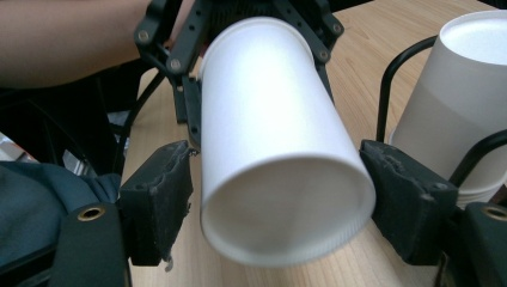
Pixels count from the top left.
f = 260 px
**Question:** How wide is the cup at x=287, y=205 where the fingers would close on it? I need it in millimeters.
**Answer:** 40 mm

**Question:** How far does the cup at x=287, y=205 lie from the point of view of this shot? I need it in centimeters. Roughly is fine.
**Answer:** 7 cm

